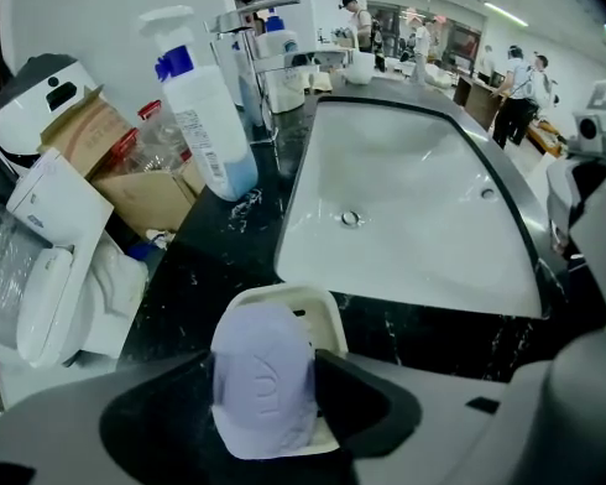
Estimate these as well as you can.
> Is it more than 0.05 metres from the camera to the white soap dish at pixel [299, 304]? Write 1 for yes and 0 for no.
1
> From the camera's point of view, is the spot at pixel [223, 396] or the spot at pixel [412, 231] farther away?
The spot at pixel [412, 231].
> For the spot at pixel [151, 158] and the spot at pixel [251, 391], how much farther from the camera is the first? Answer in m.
0.478 metres.
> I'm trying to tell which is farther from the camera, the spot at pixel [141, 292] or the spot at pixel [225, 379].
The spot at pixel [141, 292].
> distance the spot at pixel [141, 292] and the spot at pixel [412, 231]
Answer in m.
1.021 metres.
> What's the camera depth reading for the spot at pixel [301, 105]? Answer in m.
0.347 metres.
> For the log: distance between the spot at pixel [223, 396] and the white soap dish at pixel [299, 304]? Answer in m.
0.072 metres.
